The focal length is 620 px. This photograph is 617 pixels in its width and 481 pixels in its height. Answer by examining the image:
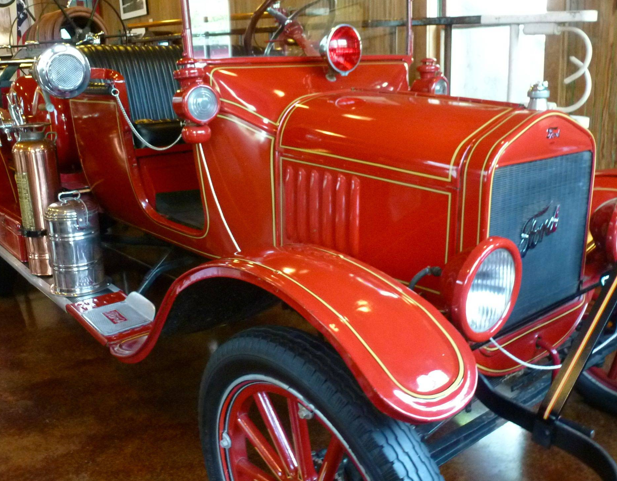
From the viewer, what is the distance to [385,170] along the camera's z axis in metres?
1.71

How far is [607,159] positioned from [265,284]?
2966 mm

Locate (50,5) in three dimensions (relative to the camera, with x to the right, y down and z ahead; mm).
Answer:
(-2469, -2255, 5913)

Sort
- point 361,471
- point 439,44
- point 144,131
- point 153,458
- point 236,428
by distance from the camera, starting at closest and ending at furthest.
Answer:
point 361,471, point 236,428, point 153,458, point 144,131, point 439,44

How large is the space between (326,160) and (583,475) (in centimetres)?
135

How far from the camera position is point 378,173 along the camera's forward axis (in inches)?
68.0

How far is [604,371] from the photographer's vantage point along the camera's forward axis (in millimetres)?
2538

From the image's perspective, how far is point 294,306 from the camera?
1.39 m

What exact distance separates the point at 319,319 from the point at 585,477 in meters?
1.33

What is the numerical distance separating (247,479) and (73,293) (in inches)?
50.3

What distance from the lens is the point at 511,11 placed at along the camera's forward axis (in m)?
4.13

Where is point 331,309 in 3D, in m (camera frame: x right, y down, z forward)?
(0.05, 0.15, 1.34)

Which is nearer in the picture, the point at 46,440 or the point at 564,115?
the point at 564,115

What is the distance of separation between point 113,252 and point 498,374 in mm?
3520

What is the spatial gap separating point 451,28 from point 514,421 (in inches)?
130

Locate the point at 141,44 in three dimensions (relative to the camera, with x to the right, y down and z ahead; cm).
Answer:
(-100, -118, 372)

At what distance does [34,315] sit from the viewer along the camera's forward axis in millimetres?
3496

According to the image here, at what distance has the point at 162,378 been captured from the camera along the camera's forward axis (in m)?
2.75

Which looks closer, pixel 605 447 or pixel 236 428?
pixel 236 428

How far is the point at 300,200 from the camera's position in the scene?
196cm

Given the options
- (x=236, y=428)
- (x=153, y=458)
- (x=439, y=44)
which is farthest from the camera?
(x=439, y=44)

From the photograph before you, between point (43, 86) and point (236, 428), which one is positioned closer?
point (236, 428)

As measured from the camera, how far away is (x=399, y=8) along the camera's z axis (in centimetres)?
262
